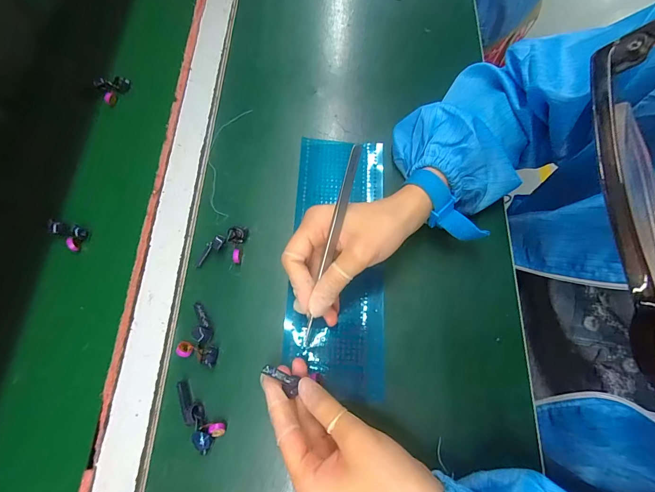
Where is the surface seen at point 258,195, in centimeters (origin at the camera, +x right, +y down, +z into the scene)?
(-6.8, -5.0, 33.8)

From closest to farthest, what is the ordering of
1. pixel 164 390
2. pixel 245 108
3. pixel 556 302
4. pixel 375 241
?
1. pixel 375 241
2. pixel 164 390
3. pixel 556 302
4. pixel 245 108

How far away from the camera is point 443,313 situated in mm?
304

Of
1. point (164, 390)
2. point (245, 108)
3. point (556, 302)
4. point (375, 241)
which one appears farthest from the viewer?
point (245, 108)

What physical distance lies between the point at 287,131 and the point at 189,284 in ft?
0.588

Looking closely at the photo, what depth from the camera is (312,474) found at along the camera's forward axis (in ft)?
0.702

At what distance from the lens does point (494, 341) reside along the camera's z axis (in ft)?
0.966

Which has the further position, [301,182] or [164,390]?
[301,182]

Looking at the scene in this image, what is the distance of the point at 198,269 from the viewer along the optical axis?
1.035ft

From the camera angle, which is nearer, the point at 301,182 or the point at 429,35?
the point at 301,182

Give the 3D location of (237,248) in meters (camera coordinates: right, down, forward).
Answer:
(-0.083, 0.002, 0.316)

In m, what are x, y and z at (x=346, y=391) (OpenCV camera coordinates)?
(0.015, 0.116, 0.279)

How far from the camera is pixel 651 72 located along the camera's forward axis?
0.210 meters

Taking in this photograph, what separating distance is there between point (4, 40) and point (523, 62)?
143.0 cm

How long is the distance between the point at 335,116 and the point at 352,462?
12.35 inches

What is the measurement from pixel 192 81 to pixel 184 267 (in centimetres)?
21.6

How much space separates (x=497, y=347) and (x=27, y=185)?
0.898 metres

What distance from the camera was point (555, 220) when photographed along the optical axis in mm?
296

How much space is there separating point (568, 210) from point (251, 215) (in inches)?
10.88

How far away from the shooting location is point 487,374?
28.7 cm

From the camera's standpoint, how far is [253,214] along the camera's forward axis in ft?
1.086

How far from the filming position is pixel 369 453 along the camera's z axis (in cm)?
21.2

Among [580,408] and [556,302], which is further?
[556,302]
